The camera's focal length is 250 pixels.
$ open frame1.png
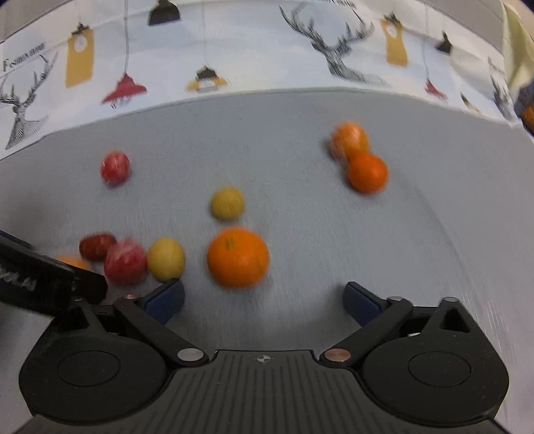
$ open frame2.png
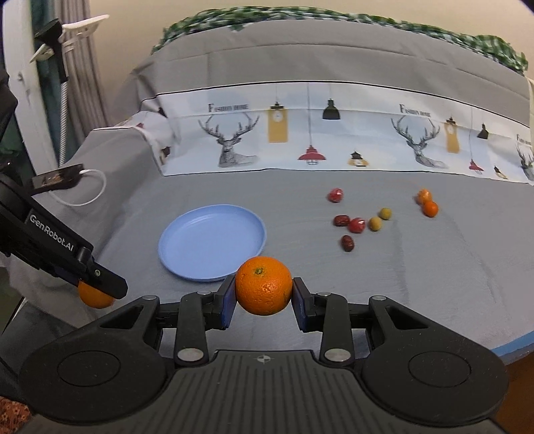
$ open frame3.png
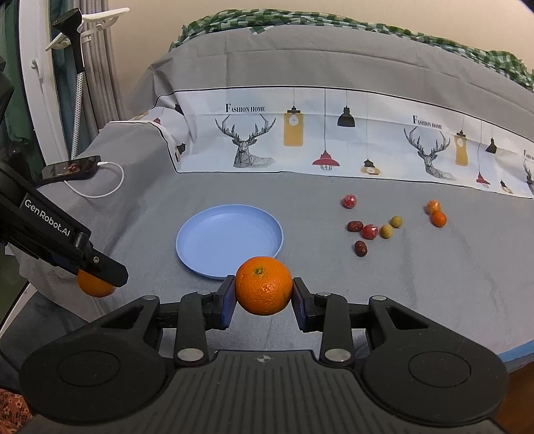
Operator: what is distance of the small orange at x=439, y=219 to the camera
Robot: About 48.3 centimetres from the camera.
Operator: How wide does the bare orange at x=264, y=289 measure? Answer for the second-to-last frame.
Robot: It measures about 3.1 centimetres.
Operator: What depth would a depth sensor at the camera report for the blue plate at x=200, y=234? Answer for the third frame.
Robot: It's 48.5 centimetres away.
